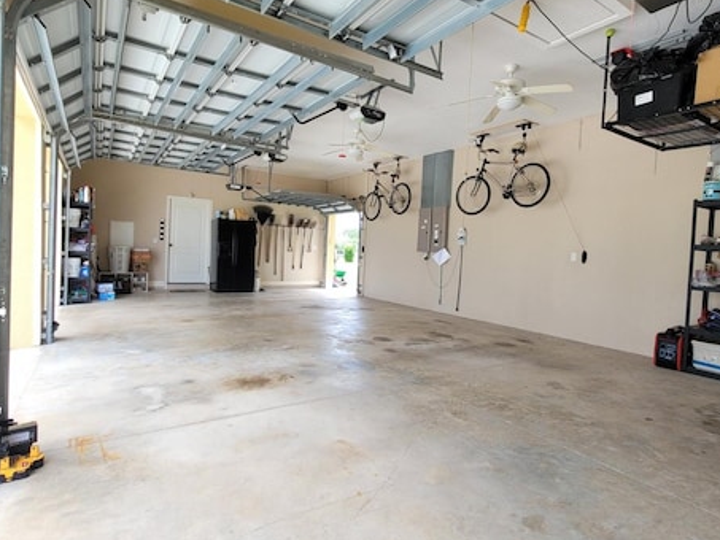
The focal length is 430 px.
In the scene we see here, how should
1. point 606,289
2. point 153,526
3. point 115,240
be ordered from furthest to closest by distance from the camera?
point 115,240, point 606,289, point 153,526

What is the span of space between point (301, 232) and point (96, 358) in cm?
784

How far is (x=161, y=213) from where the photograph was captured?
9.87 meters

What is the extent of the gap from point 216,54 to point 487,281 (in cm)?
535

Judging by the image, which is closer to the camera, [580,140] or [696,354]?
[696,354]

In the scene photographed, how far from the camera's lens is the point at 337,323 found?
6536 millimetres

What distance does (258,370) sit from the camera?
3880mm

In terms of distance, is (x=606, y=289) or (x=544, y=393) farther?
(x=606, y=289)

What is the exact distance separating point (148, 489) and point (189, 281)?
890 cm

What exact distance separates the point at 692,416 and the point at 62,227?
808cm

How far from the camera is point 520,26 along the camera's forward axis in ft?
10.1

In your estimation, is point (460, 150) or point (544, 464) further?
point (460, 150)

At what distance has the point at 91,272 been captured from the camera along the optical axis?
25.1 feet

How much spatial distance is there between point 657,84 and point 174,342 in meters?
5.41

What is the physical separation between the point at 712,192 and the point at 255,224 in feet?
27.5

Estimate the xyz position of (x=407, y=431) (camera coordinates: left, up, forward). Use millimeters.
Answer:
(-304, -1027, 2715)

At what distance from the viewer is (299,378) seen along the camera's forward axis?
12.2ft

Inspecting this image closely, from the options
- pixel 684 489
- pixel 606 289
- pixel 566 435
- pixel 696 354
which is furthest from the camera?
pixel 606 289

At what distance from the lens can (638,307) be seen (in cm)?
532

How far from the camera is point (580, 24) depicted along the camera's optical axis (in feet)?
11.1

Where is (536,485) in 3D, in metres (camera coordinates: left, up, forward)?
(-0.89, -1.08, 2.14)

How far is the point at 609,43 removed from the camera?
369cm

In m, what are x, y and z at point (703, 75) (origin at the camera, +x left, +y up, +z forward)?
(-2.78, 1.57, 3.43)
